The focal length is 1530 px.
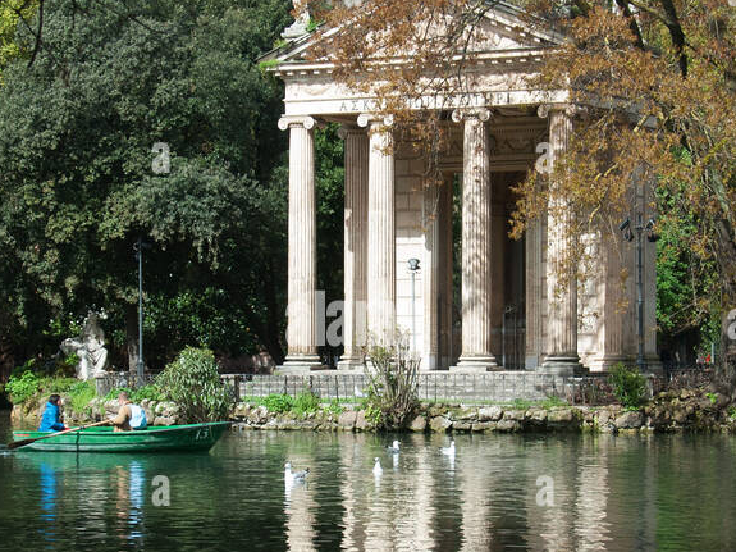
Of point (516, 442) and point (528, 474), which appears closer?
point (528, 474)

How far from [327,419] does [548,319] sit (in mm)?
9316

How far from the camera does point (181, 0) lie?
219ft

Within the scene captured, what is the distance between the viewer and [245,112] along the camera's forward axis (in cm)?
6140

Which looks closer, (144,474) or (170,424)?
(144,474)

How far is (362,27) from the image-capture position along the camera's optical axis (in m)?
38.2

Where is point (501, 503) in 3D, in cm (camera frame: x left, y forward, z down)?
(-215, 2446, 367)

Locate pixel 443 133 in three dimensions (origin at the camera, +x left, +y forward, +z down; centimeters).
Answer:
(-268, 5478, -503)

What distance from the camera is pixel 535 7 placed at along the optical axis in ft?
136

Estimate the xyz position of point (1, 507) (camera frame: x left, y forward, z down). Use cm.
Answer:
(592, 2443, 374)

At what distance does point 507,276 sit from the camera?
6848cm

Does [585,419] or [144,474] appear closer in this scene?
[144,474]

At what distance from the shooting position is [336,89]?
183 ft

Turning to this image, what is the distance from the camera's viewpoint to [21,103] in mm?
55385

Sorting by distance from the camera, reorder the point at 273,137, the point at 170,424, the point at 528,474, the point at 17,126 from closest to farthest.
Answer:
1. the point at 528,474
2. the point at 170,424
3. the point at 17,126
4. the point at 273,137

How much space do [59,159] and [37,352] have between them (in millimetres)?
9644

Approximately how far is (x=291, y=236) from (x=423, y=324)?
614cm

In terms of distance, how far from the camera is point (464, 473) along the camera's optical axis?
30330 millimetres

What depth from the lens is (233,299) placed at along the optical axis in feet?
196

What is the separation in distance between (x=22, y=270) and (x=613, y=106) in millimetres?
25639

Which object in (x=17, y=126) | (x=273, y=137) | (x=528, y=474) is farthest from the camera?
(x=273, y=137)

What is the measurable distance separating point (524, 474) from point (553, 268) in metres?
10.5

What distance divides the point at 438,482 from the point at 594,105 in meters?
18.3
